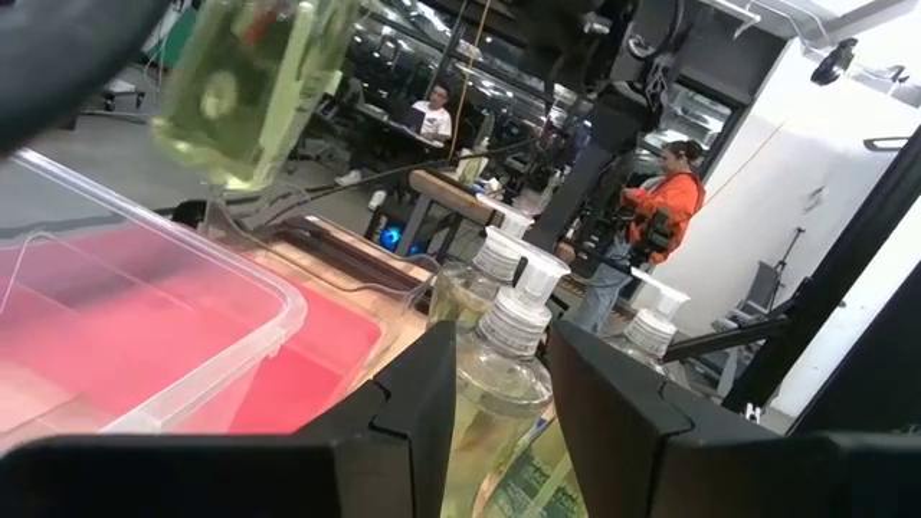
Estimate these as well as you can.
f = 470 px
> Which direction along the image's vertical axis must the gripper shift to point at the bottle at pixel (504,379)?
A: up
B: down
B
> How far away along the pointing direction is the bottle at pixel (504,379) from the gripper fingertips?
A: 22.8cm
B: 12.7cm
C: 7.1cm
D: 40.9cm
C
